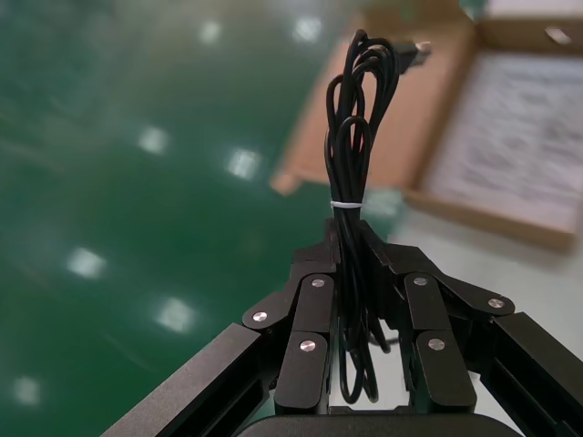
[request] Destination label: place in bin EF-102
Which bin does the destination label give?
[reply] The label gives bin EF-102.
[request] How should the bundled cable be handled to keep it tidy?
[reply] Grip it gently near the tie.
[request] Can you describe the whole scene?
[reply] A black two-fingered gripper is holding up a coiled black cable bundled with a white tie. Behind it, out of focus, an open cardboard box rests on a pale surface. A shiny green floor reflecting overhead lights fills the left side.
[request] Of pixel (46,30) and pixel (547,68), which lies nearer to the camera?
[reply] pixel (547,68)
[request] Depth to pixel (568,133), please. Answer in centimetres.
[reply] 39.6
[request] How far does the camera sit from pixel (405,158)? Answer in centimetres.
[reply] 44.0
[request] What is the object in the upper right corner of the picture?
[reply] It is an open brown cardboard box.
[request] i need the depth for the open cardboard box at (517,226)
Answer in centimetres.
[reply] 37.7
